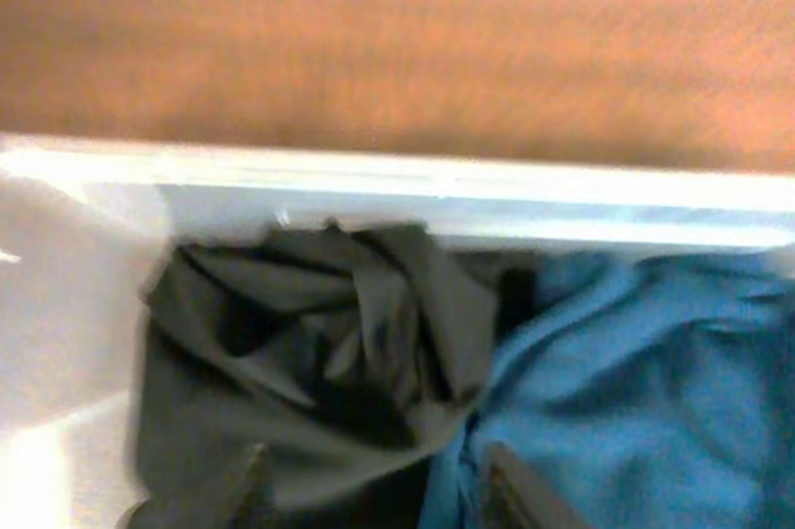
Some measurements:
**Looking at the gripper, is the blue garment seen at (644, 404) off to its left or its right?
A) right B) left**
A

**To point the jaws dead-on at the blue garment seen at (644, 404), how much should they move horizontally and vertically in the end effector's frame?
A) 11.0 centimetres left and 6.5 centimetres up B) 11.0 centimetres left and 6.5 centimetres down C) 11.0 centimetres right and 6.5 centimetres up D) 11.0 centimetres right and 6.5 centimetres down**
D

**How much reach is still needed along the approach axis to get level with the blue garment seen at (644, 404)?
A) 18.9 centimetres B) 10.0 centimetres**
B

